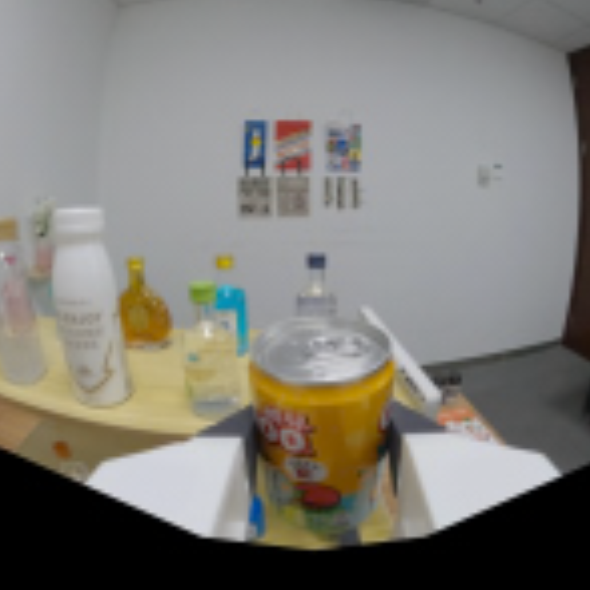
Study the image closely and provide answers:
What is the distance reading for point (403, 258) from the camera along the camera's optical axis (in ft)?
6.897

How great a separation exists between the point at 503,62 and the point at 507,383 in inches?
90.62

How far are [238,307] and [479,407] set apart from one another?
6.704ft

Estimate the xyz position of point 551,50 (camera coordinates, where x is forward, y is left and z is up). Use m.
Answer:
(1.721, -2.123, 1.899)

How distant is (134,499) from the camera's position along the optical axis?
0.206 feet

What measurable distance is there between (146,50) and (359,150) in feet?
4.921

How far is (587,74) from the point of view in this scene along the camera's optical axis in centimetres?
158.7

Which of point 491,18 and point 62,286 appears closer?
point 62,286

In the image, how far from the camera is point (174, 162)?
1849 millimetres

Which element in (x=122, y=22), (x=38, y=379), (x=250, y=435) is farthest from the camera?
(x=122, y=22)

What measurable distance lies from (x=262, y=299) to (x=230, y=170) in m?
0.779

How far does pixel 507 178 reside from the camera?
200.6 cm

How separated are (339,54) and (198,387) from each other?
213.8 cm

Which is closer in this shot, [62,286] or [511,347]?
[62,286]

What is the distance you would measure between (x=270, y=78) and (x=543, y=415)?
2.599 metres

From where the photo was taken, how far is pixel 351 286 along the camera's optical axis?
2.125 meters

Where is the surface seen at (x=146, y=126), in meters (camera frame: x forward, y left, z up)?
(1.775, 0.904, 0.961)

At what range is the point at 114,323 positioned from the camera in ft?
0.759

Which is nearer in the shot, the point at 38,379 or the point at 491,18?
the point at 38,379

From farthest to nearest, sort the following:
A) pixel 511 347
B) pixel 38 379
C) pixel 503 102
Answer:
pixel 511 347, pixel 503 102, pixel 38 379

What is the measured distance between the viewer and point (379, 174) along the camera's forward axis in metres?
1.950

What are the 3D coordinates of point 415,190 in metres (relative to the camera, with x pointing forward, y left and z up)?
(1.990, -0.738, 0.624)

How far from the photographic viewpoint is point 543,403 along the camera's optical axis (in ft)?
5.648
